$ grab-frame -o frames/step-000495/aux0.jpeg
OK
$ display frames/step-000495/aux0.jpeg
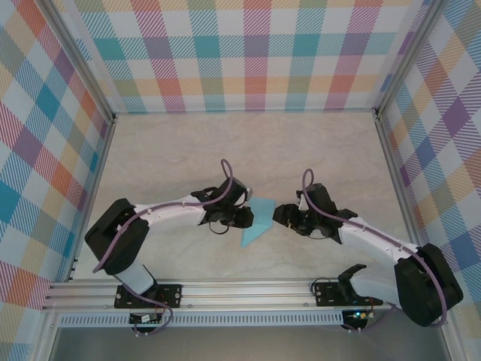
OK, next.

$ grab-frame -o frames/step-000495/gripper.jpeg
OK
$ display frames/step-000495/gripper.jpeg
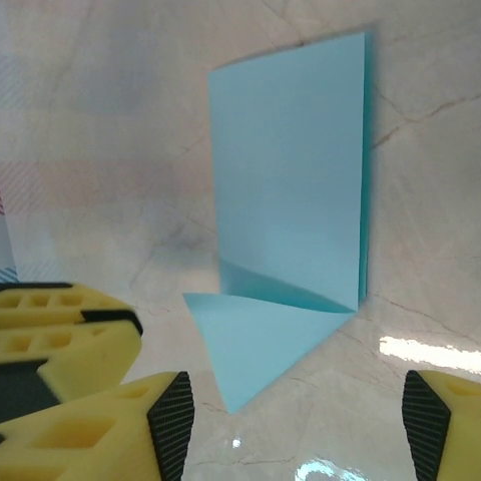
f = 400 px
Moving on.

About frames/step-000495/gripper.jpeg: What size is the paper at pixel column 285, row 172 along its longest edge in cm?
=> 15.4 cm
